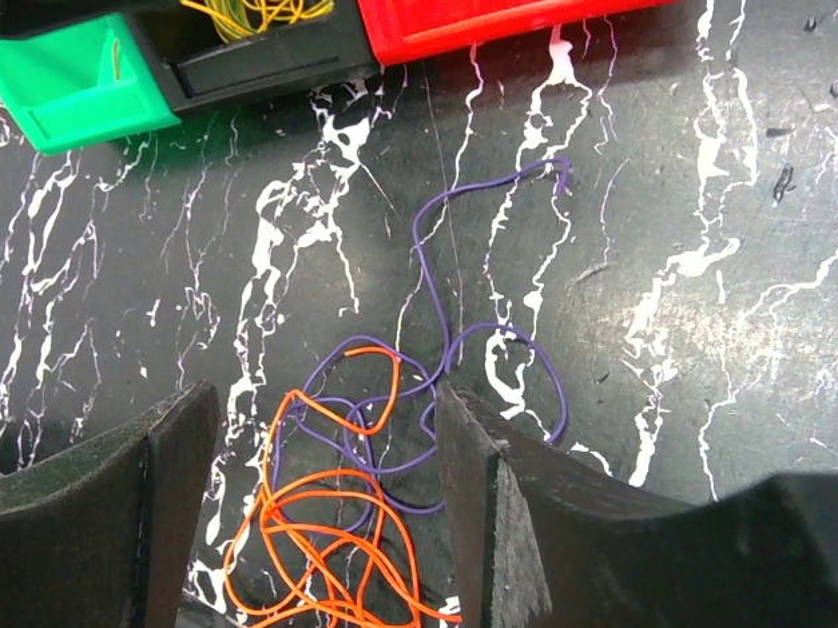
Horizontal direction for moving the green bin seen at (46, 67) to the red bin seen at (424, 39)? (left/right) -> right
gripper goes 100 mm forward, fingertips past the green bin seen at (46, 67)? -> no
